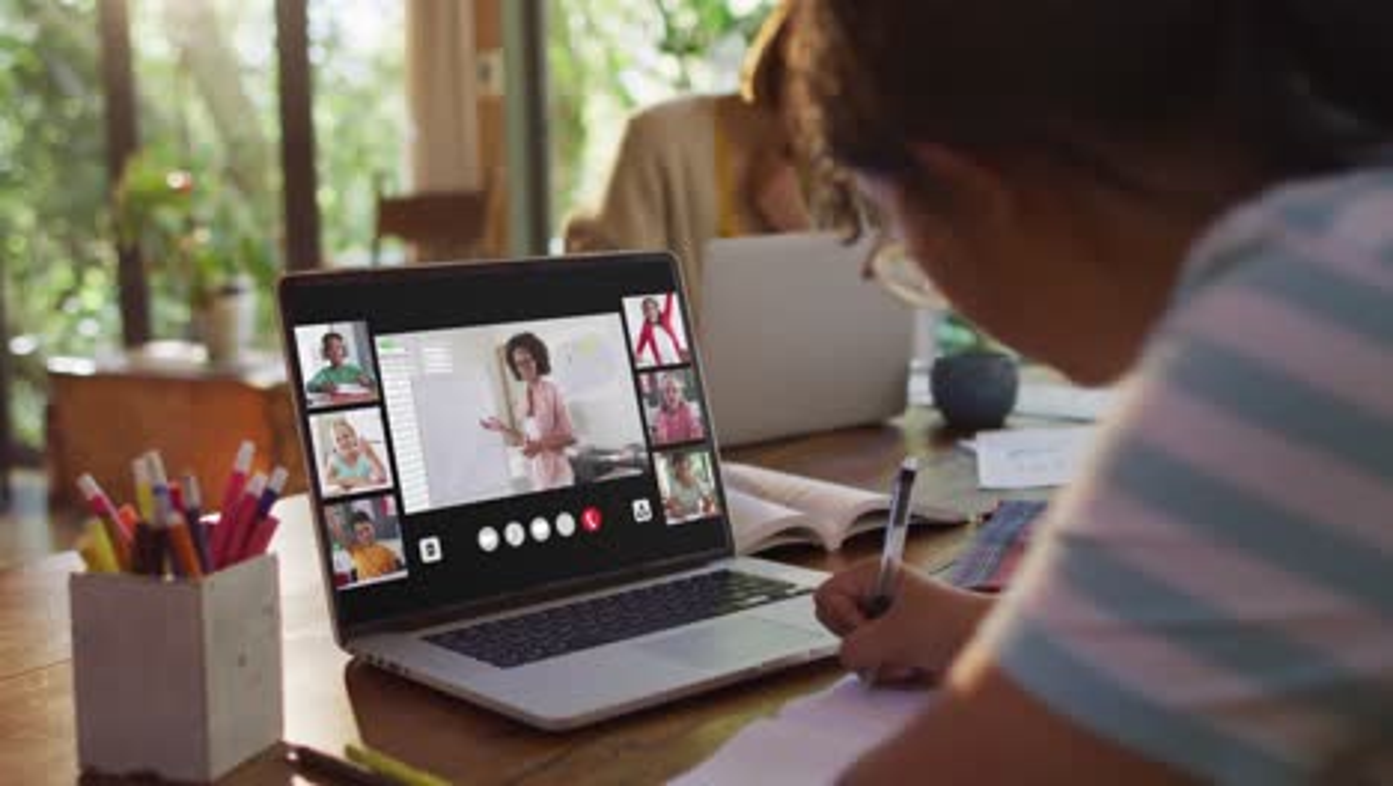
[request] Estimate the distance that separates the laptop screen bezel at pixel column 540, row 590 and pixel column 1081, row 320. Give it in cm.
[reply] 56.7 centimeters
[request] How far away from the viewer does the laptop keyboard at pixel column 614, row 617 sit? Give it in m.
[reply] 1.511 meters
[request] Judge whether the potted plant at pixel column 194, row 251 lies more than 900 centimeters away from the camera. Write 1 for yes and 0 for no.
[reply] 0
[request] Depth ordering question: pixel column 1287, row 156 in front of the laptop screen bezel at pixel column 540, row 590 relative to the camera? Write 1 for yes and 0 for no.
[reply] 1
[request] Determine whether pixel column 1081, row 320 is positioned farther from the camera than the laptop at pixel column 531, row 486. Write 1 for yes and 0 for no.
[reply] 0
